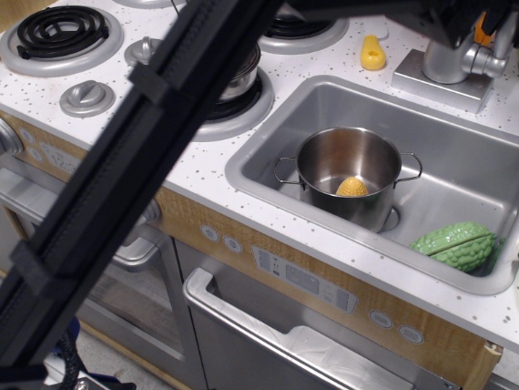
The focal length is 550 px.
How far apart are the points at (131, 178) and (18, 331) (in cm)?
6.4
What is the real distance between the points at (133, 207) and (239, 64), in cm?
6.2
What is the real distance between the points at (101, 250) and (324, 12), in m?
0.112
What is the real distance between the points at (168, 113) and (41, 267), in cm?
6.8
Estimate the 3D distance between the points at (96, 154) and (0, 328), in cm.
6.8
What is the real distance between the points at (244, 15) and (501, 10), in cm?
35.9
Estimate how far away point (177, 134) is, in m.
0.188
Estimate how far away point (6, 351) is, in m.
0.186
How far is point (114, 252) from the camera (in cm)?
19.7
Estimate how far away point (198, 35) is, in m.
0.179
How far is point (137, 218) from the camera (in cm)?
19.6
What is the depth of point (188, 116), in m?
0.187
